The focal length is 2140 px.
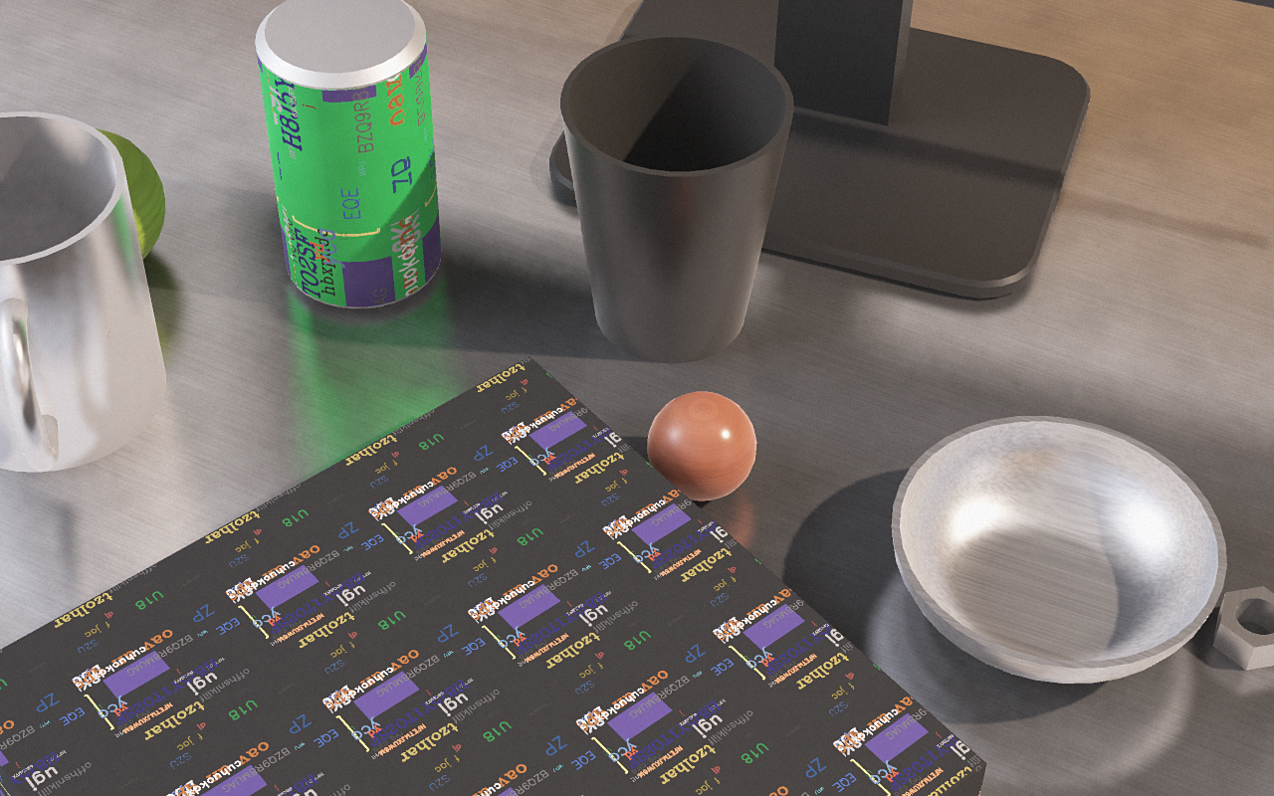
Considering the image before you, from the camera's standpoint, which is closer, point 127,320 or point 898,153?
point 127,320

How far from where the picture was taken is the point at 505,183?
3.123ft

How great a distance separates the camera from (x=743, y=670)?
0.711m

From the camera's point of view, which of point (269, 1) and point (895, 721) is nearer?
point (895, 721)

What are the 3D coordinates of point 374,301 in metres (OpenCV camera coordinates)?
(-0.109, -0.040, 0.886)

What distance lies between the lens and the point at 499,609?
0.728m

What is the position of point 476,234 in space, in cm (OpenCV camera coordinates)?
(-7.0, -7.1, 92.8)

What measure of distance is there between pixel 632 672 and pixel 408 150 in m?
0.247

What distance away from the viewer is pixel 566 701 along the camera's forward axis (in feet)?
2.301

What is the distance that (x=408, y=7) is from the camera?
83.7 cm

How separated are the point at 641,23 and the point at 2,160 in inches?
12.91

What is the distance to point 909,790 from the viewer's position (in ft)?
2.227

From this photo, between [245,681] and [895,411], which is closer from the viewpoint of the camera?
[245,681]

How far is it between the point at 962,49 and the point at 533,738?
18.16 inches

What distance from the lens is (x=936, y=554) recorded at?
790mm

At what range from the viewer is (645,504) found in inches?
30.01

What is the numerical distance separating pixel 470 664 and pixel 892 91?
0.373 m
